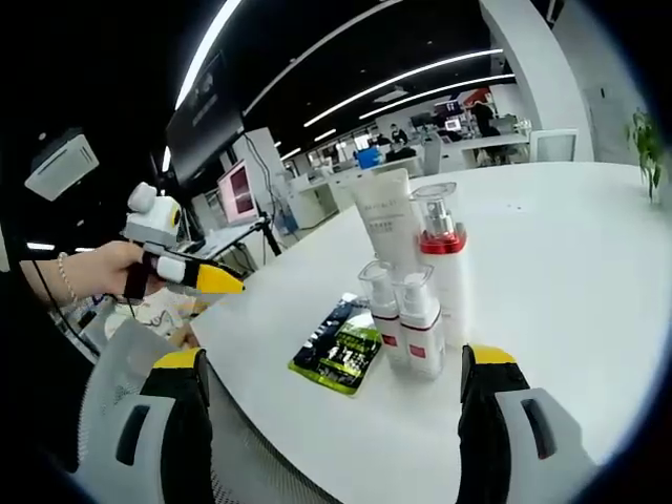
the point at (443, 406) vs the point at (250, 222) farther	point at (250, 222)
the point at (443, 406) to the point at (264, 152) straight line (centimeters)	501.4
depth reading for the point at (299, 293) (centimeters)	45.9
